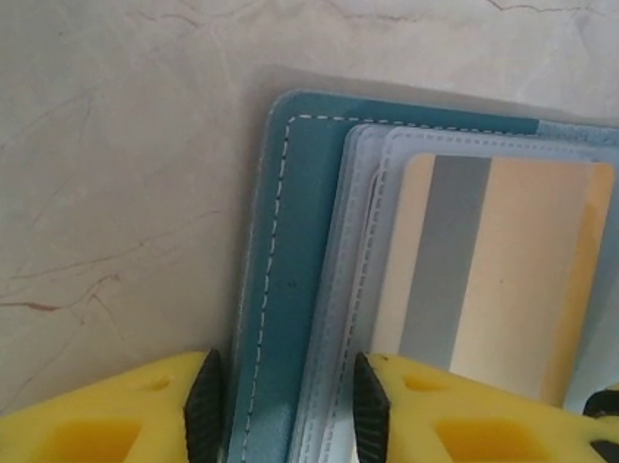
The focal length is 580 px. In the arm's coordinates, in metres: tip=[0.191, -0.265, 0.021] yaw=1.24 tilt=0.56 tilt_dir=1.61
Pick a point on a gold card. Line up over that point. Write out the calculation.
Gold card: pixel (527, 267)
Going straight down, the gripper lands at: (285, 380)
Gap right in the picture ~ 0.053 m
Gap up in the picture ~ 0.008 m
Picture right, in the arm's axes = (cos(yaw), sin(yaw)) = (cos(1.24), sin(1.24)) = (0.325, 0.946)
Picture up, in the arm's axes = (-sin(yaw), cos(yaw)) = (-0.946, 0.325)
Move = gap right * picture right + gap up * picture up = 0.053 * (0.325, 0.946) + 0.008 * (-0.946, 0.325) = (0.010, 0.053) m
Goal = tip + move = (0.191, -0.265) + (0.010, 0.053) = (0.201, -0.212) m
Length of the move = sqrt(0.010**2 + 0.053**2) = 0.054 m
Lined up to begin with (within 0.02 m)? 0.054 >= 0.02, so no
